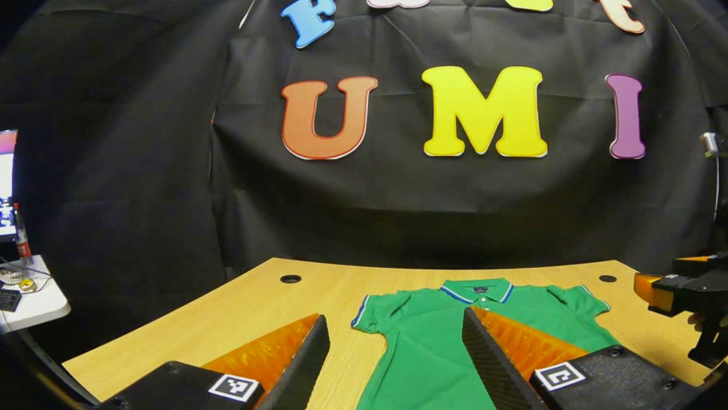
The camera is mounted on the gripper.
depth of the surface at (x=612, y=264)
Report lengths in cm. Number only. 48.5
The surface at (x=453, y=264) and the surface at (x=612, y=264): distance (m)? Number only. 0.536
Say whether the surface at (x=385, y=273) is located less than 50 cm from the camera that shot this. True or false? False
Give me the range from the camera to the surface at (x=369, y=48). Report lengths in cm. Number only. 73.2
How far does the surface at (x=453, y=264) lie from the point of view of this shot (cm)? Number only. 72.6
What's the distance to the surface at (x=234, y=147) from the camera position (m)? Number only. 0.855
